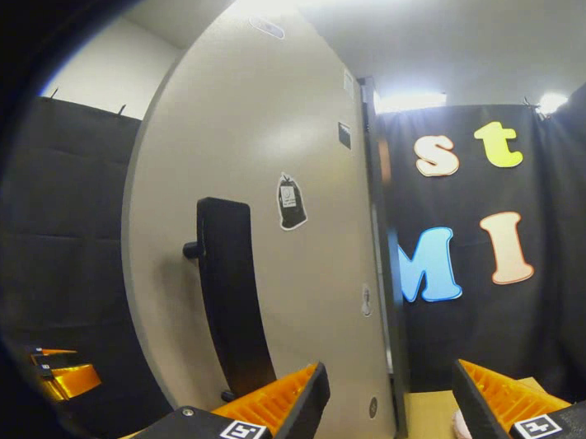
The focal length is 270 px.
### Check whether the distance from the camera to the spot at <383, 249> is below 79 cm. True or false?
true

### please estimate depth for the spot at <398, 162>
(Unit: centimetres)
roughly 93.1 cm

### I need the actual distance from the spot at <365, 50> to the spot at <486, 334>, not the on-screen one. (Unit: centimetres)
roughly 198.6 cm

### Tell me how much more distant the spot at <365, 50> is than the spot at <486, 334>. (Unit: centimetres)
roughly 87.8 cm

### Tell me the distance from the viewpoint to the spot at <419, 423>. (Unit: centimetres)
roughly 41.6 cm

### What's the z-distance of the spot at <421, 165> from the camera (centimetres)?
roughly 88.1 cm

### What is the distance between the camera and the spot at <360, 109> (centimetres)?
roughly 42.3 cm

